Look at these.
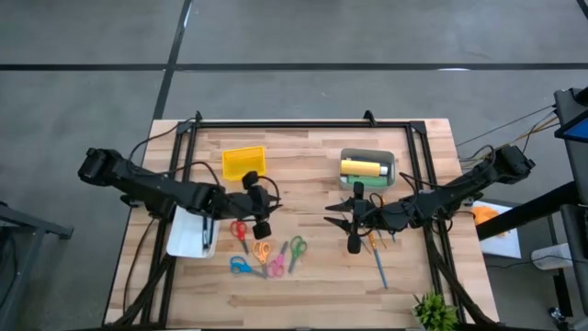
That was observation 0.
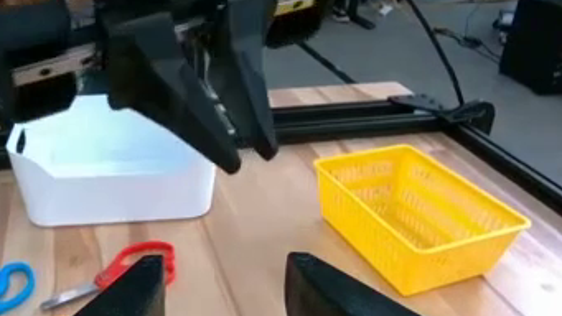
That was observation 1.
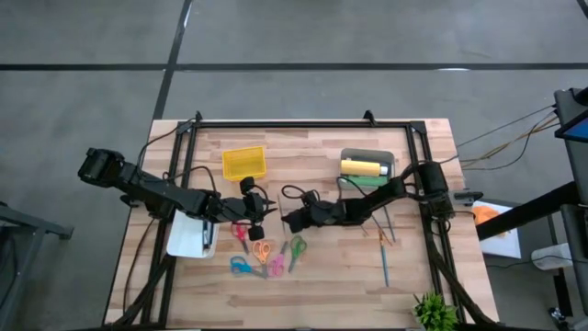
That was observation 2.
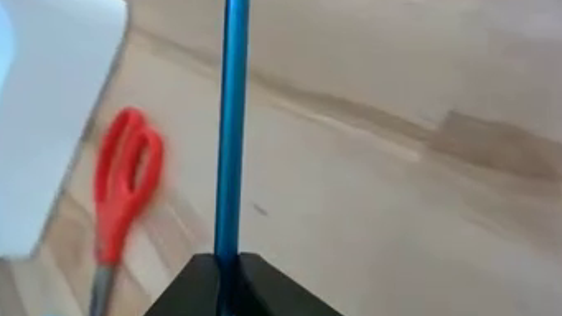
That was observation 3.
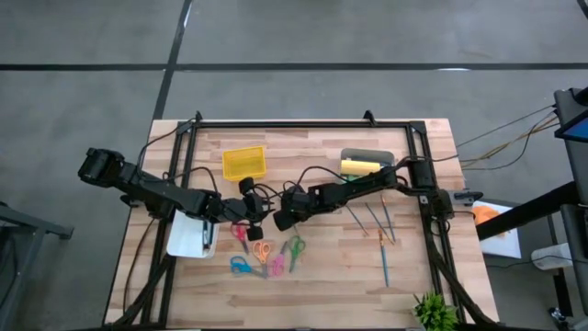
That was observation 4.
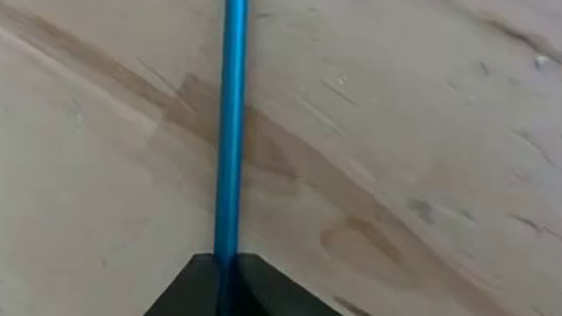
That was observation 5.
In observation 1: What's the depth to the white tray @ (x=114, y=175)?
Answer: Around 46.0cm
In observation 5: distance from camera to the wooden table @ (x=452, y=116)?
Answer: Around 10.3cm
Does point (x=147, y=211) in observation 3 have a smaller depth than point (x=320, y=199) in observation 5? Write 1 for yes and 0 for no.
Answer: 0
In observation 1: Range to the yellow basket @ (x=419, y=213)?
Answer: Around 54.1cm
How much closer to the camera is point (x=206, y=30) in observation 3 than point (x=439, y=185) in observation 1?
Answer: 29.1cm
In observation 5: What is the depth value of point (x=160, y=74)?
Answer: Around 11.5cm
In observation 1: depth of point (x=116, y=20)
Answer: Around 23.9cm
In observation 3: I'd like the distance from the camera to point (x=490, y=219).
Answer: Around 12.9cm
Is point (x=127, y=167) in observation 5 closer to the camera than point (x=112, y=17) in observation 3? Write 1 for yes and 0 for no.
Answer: 1
